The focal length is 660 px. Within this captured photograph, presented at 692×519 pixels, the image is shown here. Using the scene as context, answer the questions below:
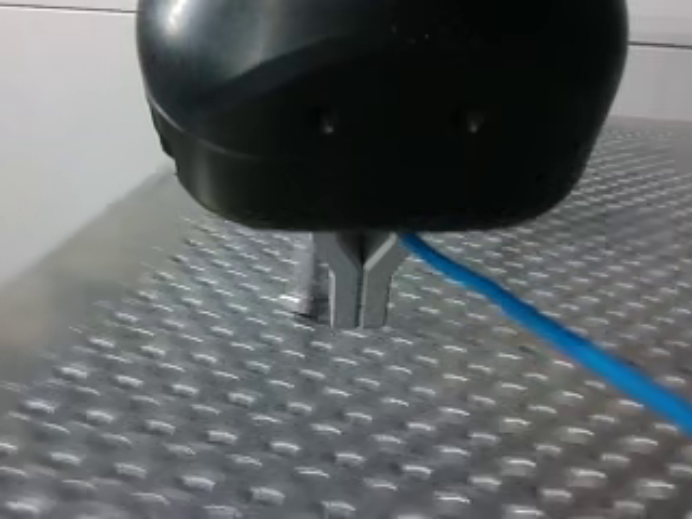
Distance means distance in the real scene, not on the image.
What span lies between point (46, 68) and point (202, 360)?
116.9 centimetres

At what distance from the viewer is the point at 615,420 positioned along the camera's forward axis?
0.23m

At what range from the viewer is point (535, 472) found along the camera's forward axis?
19.8 cm

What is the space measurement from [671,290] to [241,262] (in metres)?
0.20

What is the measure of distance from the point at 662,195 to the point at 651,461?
0.968 feet

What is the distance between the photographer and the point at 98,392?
0.705 ft

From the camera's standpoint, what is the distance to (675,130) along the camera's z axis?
642 millimetres

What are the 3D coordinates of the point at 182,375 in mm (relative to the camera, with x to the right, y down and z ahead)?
(-57, 41, 227)

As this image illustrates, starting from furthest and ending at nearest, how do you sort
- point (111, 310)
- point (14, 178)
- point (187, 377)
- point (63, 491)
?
point (14, 178) > point (111, 310) > point (187, 377) > point (63, 491)

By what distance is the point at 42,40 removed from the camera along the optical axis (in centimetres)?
119.3

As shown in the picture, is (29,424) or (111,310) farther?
(111,310)

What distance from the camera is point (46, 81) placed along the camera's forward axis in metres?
1.23

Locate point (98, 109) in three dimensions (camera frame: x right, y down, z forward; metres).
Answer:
(-0.470, -0.285, 1.236)

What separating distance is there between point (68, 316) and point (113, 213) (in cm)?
11.7

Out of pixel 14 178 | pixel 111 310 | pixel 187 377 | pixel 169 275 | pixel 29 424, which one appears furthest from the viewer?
pixel 14 178

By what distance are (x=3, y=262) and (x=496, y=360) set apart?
4.659 feet

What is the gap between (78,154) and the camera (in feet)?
4.20

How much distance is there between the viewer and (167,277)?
0.971 ft

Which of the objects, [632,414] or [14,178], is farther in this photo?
[14,178]

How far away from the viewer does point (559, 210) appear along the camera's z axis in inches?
16.31

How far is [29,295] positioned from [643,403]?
0.794 ft

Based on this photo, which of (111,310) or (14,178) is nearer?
(111,310)

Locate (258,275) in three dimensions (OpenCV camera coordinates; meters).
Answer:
(-0.041, 0.008, 0.303)
